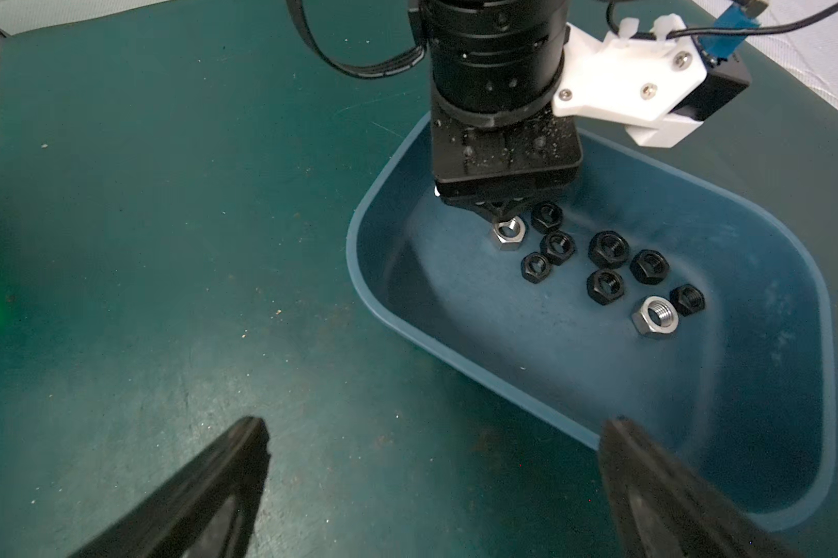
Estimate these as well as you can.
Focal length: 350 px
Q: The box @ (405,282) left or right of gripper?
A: left
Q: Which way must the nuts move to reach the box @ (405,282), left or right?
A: left
